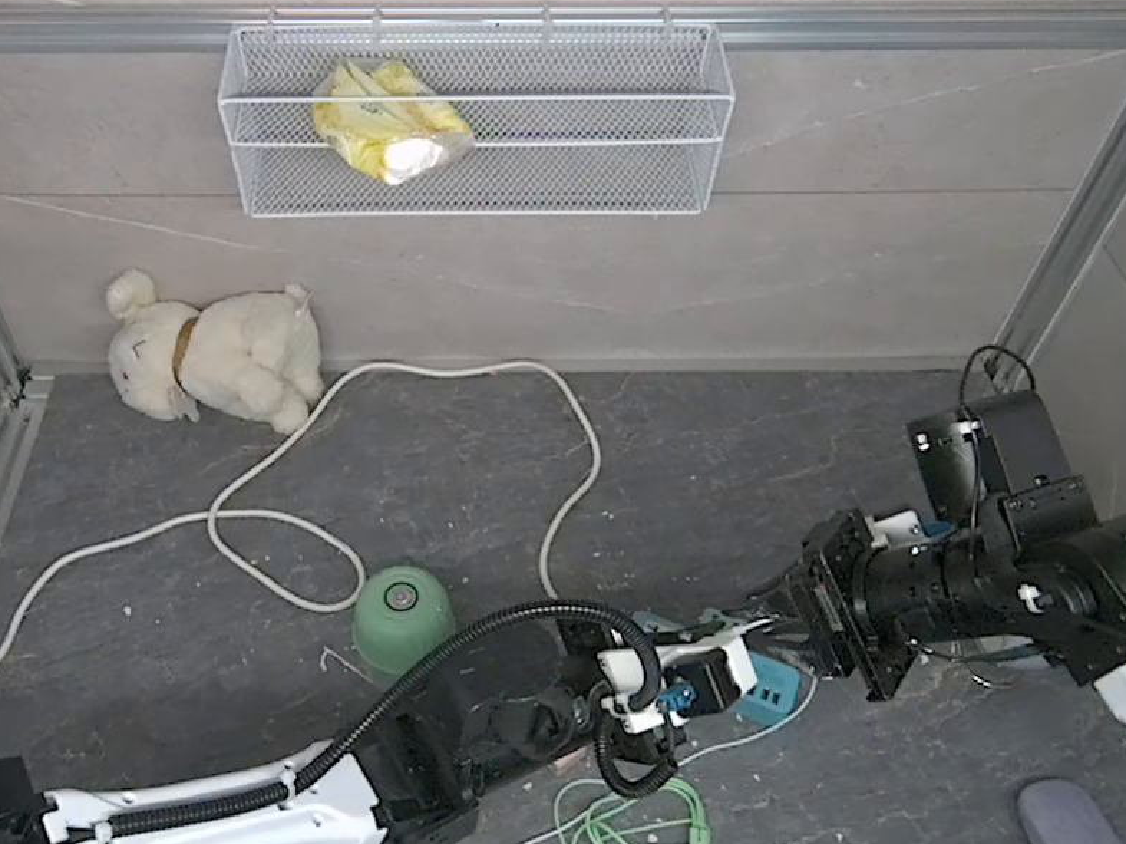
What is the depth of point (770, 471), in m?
1.140
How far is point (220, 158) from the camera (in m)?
0.903
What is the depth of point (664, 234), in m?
1.129
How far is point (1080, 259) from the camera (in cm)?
111.7
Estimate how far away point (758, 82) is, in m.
0.988
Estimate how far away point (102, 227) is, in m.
1.111
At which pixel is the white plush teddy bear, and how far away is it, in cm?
(251, 353), 111.2 cm
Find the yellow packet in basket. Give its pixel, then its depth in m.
(379, 112), 0.871 m
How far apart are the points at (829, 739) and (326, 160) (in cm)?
68.0
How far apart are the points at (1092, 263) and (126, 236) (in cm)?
103.8
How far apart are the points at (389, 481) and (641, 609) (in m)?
0.305
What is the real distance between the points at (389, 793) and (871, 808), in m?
0.522
